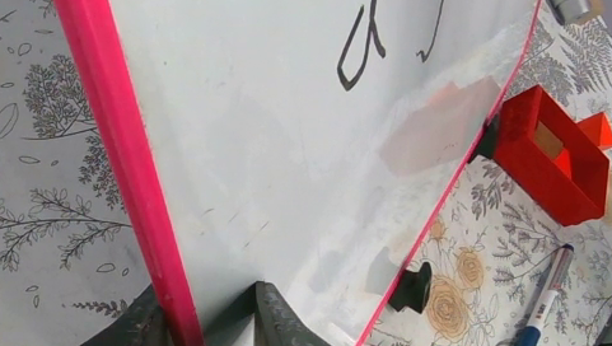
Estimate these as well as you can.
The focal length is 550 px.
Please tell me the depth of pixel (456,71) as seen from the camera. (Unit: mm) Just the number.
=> 281
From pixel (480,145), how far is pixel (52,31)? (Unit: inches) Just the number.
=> 12.4
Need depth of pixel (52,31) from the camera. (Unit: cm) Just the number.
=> 26.1
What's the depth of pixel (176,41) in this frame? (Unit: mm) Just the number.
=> 87
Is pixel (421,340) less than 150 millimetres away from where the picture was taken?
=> No.
